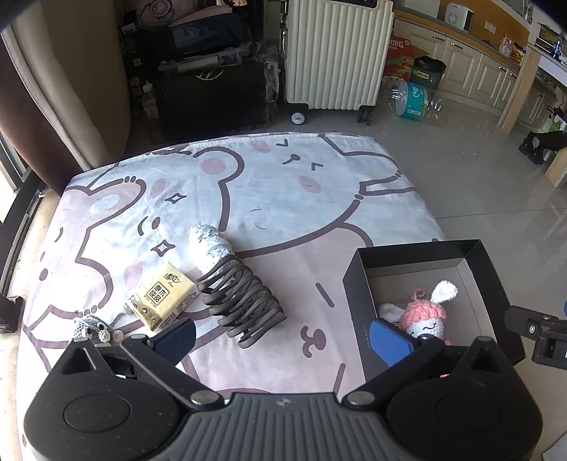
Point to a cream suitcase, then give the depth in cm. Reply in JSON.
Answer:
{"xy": [333, 53], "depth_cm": 65.8}

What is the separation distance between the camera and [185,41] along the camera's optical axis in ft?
1.993

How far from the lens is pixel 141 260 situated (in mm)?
333

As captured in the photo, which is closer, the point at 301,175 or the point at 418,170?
the point at 301,175

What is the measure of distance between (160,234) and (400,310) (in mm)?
341

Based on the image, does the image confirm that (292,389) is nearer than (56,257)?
Yes

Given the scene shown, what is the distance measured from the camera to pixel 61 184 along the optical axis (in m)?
0.439

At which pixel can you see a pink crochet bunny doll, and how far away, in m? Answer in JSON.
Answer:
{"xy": [424, 317], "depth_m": 0.248}

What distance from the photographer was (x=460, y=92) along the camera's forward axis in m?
1.223

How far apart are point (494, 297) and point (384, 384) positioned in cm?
32.1

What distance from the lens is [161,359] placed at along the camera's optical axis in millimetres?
77

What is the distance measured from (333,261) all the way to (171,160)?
35.8cm

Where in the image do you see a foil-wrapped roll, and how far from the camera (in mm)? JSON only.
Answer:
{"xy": [209, 245], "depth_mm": 302}

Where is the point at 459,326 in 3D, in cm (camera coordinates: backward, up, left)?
(-29.0, -9.3, -24.1)

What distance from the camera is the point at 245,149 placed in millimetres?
471

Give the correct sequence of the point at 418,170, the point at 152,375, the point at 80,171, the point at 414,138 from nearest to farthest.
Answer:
the point at 152,375
the point at 80,171
the point at 418,170
the point at 414,138

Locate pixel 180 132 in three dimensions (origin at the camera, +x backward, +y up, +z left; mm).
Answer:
(-735, 402, 327)

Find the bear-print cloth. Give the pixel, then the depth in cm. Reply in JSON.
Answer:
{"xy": [284, 199], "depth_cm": 40.4}

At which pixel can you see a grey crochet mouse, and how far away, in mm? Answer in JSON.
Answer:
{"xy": [90, 328], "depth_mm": 233}

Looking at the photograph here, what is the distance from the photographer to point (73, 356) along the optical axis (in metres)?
0.067

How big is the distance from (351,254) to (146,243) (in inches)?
11.51

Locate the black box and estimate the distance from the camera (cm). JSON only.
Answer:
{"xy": [408, 250], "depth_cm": 28.8}

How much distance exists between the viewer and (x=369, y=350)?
0.831 ft
